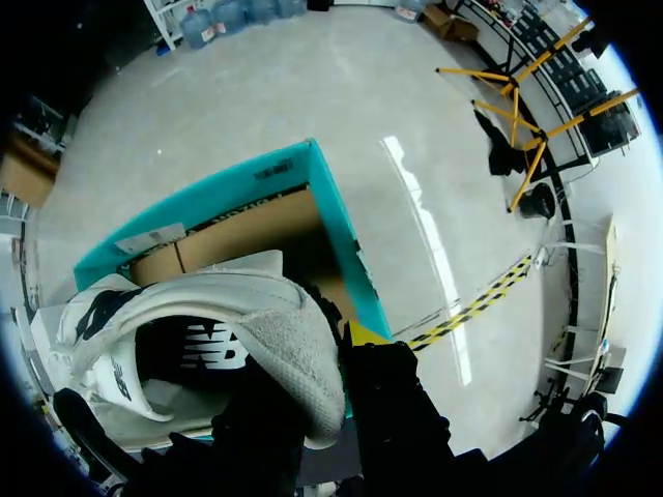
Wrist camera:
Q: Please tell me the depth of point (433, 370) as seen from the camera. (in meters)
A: 1.133
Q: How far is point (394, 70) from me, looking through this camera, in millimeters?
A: 1208
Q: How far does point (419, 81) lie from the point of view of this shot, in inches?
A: 48.2
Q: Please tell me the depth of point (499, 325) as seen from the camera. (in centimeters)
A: 120.4
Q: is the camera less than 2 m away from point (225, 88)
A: yes
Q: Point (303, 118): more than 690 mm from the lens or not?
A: yes
